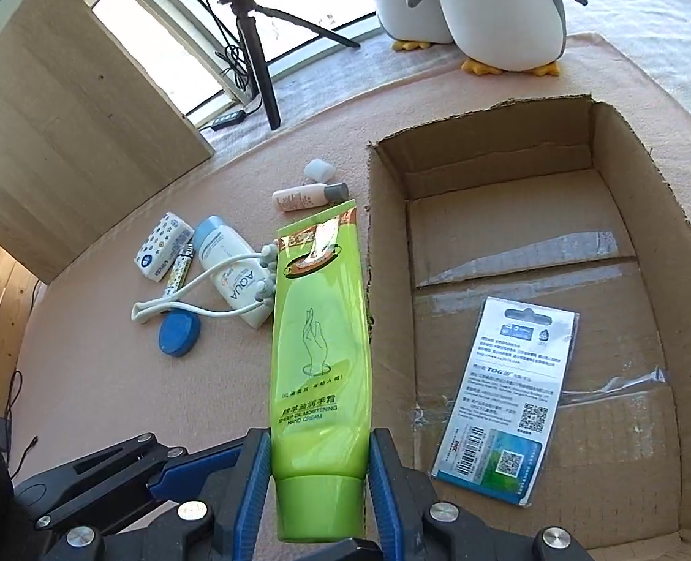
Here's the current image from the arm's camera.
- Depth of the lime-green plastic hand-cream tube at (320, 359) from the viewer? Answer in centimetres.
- 13.2 cm or so.
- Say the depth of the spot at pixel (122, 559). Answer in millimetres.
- Looks like 52 mm.
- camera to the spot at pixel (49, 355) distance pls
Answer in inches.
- 20.1 in or so.
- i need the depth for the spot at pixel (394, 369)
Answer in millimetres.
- The depth is 191 mm.
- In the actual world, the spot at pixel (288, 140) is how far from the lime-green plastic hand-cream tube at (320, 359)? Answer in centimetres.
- Close to 35.7 cm.
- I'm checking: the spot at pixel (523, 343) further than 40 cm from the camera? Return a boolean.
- false
